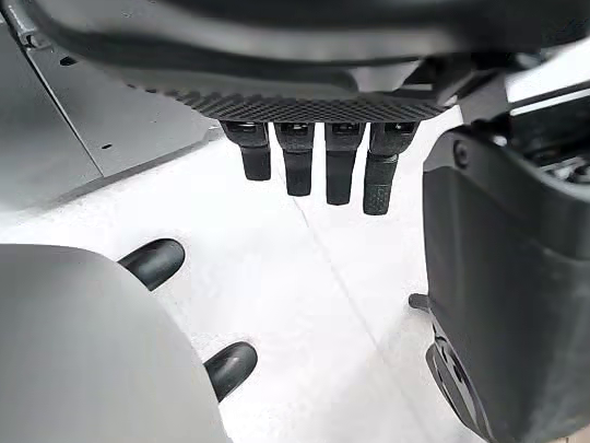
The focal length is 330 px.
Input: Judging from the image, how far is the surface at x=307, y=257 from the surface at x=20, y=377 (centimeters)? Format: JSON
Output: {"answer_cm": 56.5}
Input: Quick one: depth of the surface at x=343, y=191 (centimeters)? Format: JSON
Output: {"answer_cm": 18.5}
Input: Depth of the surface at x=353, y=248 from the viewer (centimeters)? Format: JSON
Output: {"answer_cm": 70.7}
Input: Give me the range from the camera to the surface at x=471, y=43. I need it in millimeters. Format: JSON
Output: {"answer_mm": 46}
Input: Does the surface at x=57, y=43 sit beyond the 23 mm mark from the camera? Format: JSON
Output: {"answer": true}
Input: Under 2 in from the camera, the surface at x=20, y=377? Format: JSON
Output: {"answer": false}
